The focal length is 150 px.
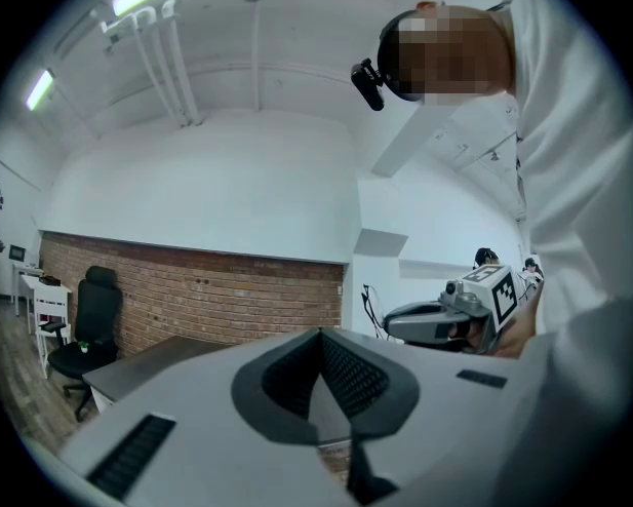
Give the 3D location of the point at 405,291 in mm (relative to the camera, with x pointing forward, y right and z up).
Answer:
(1283, 815, -354)

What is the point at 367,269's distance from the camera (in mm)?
1089

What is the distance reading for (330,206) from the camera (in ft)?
3.956

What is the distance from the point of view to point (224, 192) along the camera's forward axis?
1050 millimetres

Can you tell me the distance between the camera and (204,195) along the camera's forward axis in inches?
39.93

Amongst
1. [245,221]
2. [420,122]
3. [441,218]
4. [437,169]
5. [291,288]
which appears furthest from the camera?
[437,169]

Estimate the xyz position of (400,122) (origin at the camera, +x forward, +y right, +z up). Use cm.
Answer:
(72.2, 52.7, 81.9)

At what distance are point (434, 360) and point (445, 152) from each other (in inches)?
111.87

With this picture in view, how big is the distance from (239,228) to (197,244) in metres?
0.330

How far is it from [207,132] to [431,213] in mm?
2501

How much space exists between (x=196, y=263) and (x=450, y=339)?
55.83 inches

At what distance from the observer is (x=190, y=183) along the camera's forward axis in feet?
3.306

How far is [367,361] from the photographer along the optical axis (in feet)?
0.207

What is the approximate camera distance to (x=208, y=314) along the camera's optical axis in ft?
3.218

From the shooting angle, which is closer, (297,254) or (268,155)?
(297,254)

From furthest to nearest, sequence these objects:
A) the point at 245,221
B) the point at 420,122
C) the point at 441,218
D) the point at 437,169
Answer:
1. the point at 437,169
2. the point at 441,218
3. the point at 245,221
4. the point at 420,122

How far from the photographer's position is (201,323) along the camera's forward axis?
0.953 m

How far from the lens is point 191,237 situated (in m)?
0.938

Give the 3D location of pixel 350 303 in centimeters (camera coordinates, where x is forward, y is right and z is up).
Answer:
(105.6, 23.9, -35.3)

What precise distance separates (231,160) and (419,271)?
6.615 feet

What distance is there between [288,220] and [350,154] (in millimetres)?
982

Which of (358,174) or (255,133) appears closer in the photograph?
(358,174)

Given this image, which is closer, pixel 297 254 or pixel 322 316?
pixel 297 254
